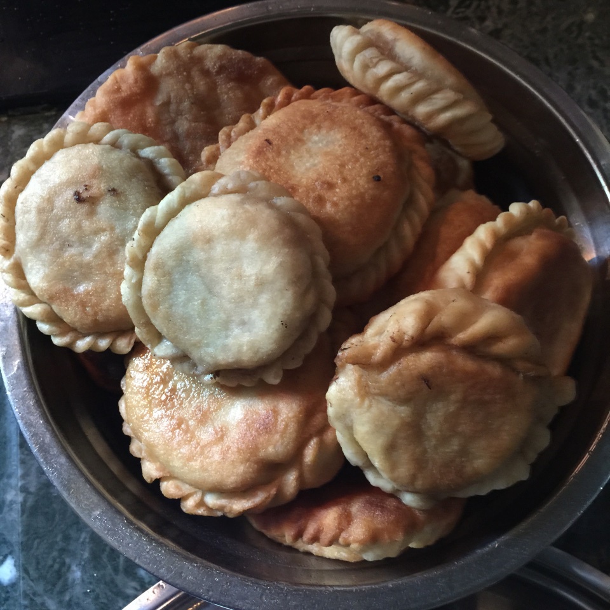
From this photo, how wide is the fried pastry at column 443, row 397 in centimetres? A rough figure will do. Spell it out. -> Seven centimetres
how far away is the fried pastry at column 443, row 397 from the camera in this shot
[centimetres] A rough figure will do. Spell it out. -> Thirty-two centimetres
